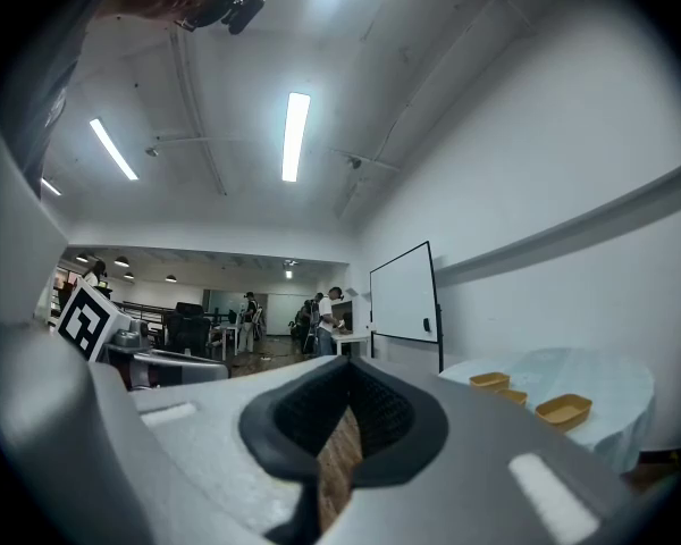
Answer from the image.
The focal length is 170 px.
Determine the distance from the surface at <362, 327> to the surface at <489, 168>. Give it in m. A rough figure will do. Digits only.
3.0
Work out how far the surface at <215, 144> is from the camera's viewpoint. Give it in m. A rough figure will do. Digits only.
1.8
distance from camera to the surface at <489, 168> (m)? A rough figure will do. Digits only.
1.0
how far between the surface at <314, 151> and the surface at <385, 310>
Give it in m. A rough figure will do. Digits only.
2.4
Work out how far the surface at <385, 310> is from the camera's viewpoint. Give it in m. A rough figure will do. Digits only.
2.1
What's the range from the camera to the surface at <362, 327> (m)? A rough figure will do. Digits only.
3.1
Which is further into the scene, the surface at <321, 243> or the surface at <314, 151>?
surface at <321, 243>
